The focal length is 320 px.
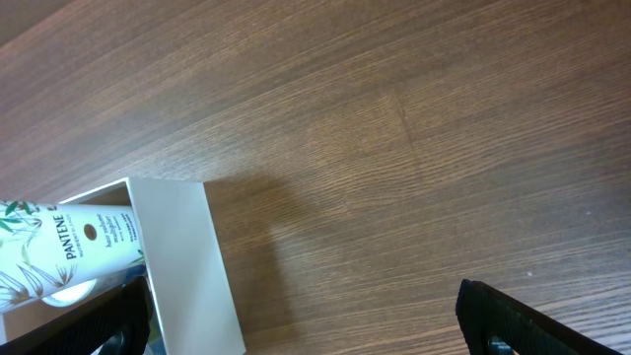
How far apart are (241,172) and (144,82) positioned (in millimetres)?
170

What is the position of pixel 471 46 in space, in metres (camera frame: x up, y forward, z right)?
(0.118, 0.290, 0.145)

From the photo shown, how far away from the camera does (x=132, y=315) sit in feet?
0.276

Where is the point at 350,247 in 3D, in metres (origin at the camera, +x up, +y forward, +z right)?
(-0.068, 0.306, 0.036)

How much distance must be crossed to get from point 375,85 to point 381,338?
23.9cm

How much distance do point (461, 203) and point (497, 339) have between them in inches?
8.81

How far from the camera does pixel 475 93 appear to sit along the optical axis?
0.940 ft

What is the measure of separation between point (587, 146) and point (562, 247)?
8.6 cm

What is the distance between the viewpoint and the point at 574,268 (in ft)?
0.849

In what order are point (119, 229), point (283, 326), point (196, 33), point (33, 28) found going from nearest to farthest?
point (119, 229)
point (283, 326)
point (196, 33)
point (33, 28)

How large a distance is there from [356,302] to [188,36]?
343mm

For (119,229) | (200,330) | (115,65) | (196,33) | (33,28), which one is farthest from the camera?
(33,28)

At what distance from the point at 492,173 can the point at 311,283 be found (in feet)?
0.642

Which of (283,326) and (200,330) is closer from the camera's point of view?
(200,330)

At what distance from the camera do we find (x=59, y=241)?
7.85 inches

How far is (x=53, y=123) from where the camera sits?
415 mm

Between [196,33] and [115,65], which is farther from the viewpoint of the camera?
[115,65]

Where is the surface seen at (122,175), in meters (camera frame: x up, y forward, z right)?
(0.001, 0.381, -0.227)

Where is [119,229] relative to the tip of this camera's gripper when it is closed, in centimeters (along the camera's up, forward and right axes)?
(-0.6, 14.8, -14.7)

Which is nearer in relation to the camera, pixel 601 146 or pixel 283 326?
pixel 601 146

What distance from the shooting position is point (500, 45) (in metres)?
0.284

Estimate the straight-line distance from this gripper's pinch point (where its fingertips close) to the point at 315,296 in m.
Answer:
0.233

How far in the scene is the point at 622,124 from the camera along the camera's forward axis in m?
0.257

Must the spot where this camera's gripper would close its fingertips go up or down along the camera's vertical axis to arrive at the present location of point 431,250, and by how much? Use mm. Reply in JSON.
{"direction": "down", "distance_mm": 32}

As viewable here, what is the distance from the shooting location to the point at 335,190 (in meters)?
0.313

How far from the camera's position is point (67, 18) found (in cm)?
42.0

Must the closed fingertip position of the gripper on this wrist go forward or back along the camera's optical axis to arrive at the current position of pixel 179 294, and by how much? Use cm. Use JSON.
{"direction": "forward", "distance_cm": 16.6}
